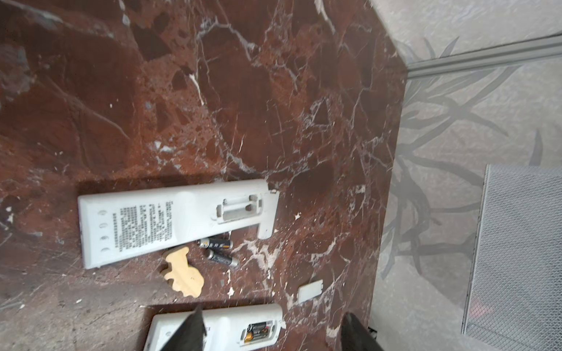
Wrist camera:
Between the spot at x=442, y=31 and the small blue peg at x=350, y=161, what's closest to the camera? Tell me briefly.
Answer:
There isn't a small blue peg in this view.
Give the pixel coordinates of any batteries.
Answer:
x=258, y=332
